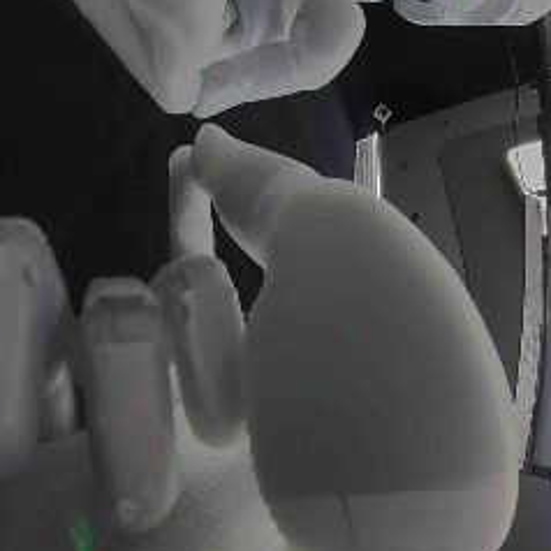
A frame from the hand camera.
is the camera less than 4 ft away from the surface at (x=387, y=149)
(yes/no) No
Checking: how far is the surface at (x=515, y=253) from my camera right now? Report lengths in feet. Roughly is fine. ~5 ft
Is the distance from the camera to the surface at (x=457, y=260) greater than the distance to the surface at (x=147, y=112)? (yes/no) Yes
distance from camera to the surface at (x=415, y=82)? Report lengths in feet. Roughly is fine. ~7 ft
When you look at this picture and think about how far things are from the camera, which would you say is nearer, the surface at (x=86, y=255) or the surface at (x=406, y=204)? The surface at (x=86, y=255)
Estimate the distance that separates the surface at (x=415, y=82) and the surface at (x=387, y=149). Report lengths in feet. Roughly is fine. ~2 ft
